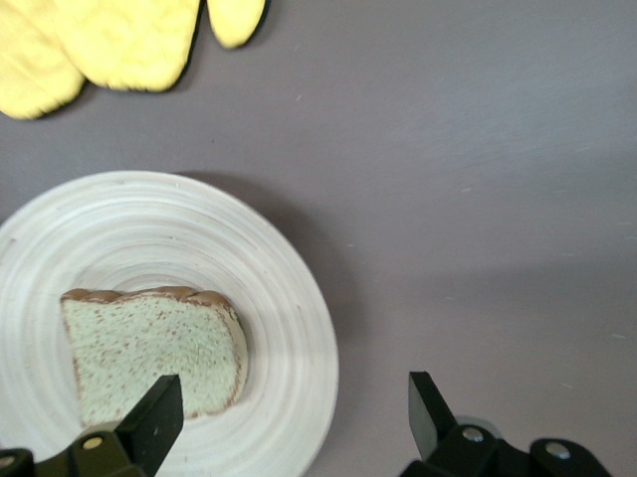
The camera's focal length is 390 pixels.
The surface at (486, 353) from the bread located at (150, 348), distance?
Around 27.7 centimetres, point to point.
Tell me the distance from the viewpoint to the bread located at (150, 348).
The camera is 29.9 centimetres from the bread located at (150, 348).
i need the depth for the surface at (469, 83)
Depth: 29.4 centimetres.
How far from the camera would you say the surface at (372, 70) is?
Its depth is about 29.9 centimetres.
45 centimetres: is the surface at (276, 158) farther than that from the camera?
No
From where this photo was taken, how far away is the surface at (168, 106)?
31.5 centimetres, roughly.
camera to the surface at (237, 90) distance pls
30.9 centimetres or so.
